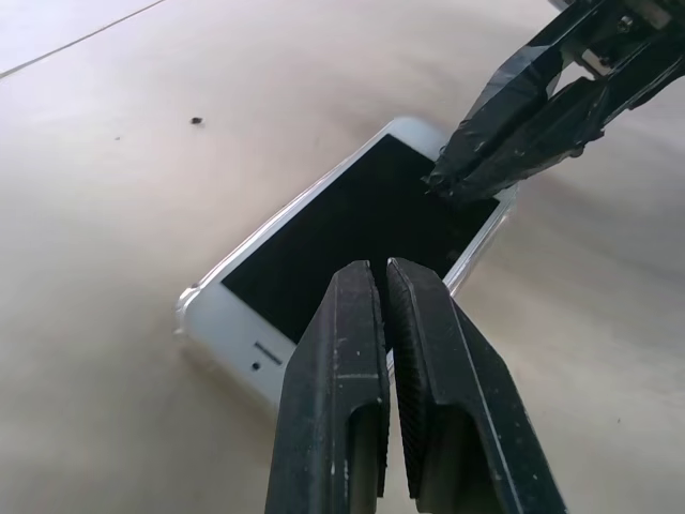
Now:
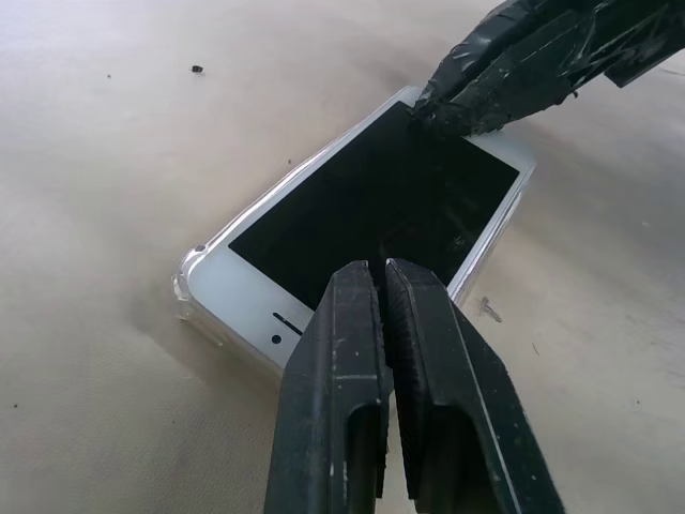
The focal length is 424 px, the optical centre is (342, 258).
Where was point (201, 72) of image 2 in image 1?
[200, 123]
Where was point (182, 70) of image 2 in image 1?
[182, 123]
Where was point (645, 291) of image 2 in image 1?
[638, 313]
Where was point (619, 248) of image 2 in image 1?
[613, 269]
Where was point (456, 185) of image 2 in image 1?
[443, 222]
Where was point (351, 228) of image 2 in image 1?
hidden
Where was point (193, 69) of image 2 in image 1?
[192, 121]
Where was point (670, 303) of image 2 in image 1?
[664, 324]
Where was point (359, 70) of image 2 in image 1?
[352, 103]
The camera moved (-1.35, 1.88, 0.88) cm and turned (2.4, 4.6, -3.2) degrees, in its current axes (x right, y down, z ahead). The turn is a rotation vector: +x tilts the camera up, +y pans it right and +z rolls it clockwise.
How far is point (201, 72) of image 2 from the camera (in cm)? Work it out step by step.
In image 1: (200, 123)
Lens distortion: small
With the camera's turn undone = (200, 123) rotated by (-2.4, -4.6, 3.2) degrees = (171, 130)
Disparity in y = 130 − 72 = 58 px
Pixels from centre = 130 − 258 = -128 px
Depth = (focal length × move down − pixels from centre × move ahead) ÷ disparity = (424 × 1.88 − (-128) × 0.88) ÷ 58 = (797.12 − (-112.64)) ÷ 58 = 909.76 ÷ 58 = 15.7 cm
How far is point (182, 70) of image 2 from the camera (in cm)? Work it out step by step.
In image 1: (182, 123)
Lens distortion: small
With the camera's turn undone = (182, 123) rotated by (-2.4, -4.6, 3.2) degrees = (152, 128)
Disparity in y = 128 − 70 = 58 px
Pixels from centre = 128 − 258 = -130 px
Depth = (focal length × move down − pixels from centre × move ahead) ÷ disparity = (424 × 1.88 − (-130) × 0.88) ÷ 58 = (797.12 − (-114.4)) ÷ 58 = 911.52 ÷ 58 = 15.7 cm
